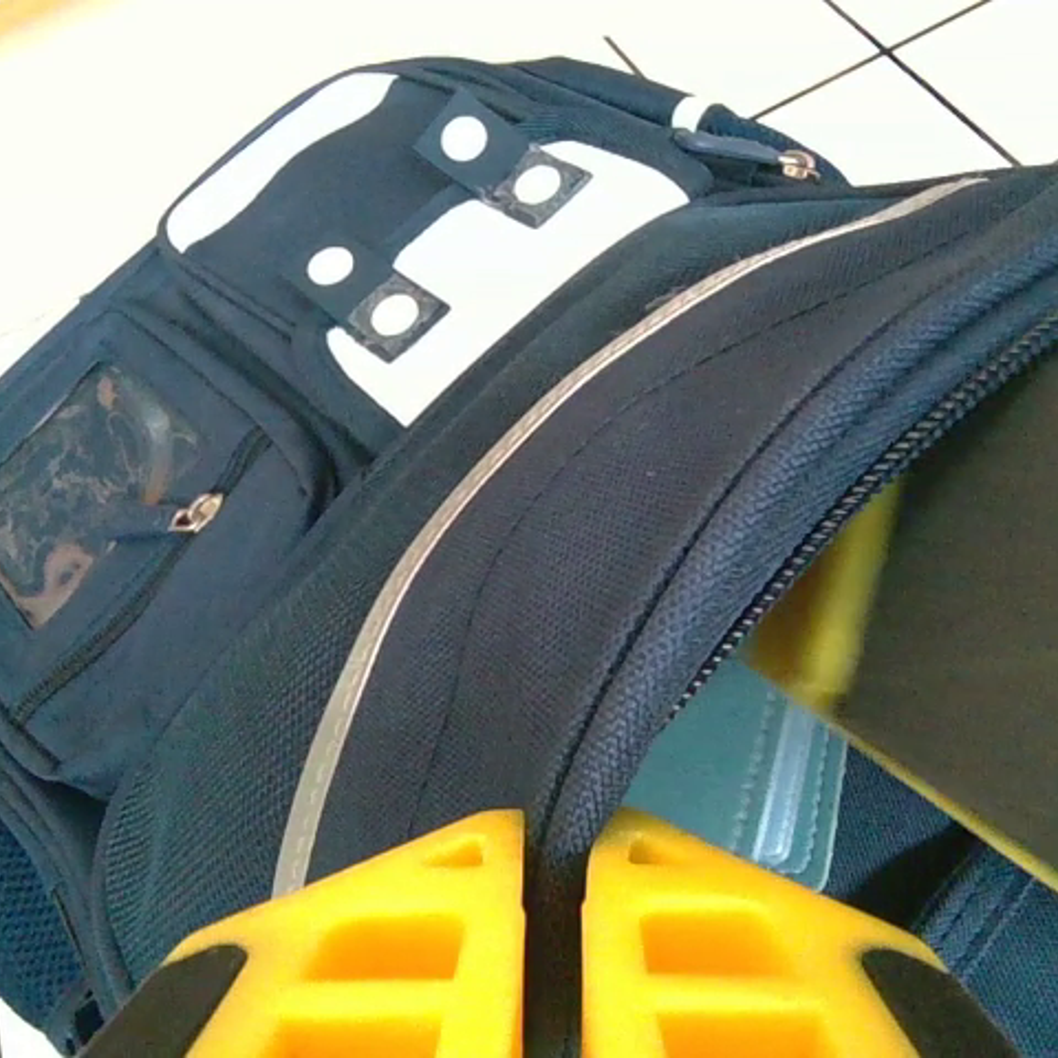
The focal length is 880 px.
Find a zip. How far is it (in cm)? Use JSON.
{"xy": [201, 512], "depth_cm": 26.2}
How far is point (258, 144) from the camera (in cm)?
31.9
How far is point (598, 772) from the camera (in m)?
0.080
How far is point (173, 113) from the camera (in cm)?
42.1
